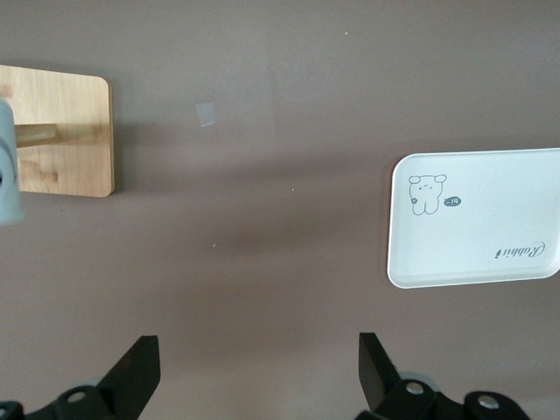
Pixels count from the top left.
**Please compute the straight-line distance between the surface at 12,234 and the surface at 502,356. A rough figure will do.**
839 mm.

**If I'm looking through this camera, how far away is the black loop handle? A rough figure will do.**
I'd need a view that shows the black loop handle, and this one doesn't.

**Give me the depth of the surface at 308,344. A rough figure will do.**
576 mm.

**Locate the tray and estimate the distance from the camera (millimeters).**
477,220, 537 mm

